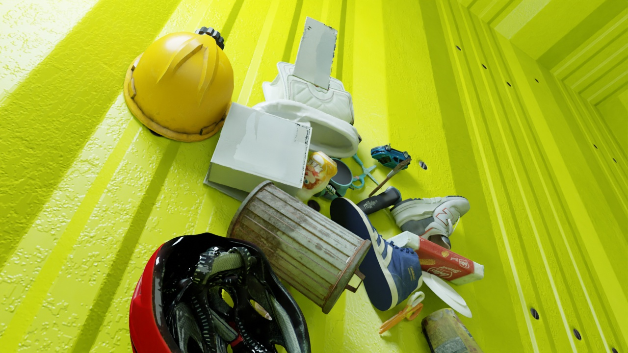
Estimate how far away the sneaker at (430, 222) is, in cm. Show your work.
Edge pixels: (390, 209), (469, 209)
Real size across the view ≈ 18.5 cm
Apparent size = 469 - 390 = 79 px
Focal length ≈ 450 px
Depth = focal length * real size / apparent size = 450 * 18.5 / 79 = 105.4 cm
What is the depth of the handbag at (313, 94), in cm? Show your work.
Edge pixels: (262, 83), (353, 108)
Real size across the view ≈ 21.9 cm
Apparent size = sqrt((353 - 262)^2 + (108 - 83)^2) = 94 px
Depth = focal length * real size / apparent size = 450 * 21.9 / 94 = 104.8 cm
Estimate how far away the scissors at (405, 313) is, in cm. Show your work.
Edge pixels: (381, 334), (423, 292)
Real size across the view ≈ 11.1 cm
Apparent size = sqrt((423 - 381)^2 + (334 - 292)^2) = 59 px
Depth = focal length * real size / apparent size = 450 * 11.1 / 59 = 84.7 cm
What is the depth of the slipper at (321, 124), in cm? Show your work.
Edge pixels: (253, 106), (357, 149)
Real size across the view ≈ 23.6 cm
Apparent size = sqrt((357 - 253)^2 + (149 - 106)^2) = 113 px
Depth = focal length * real size / apparent size = 450 * 23.6 / 113 = 94.0 cm
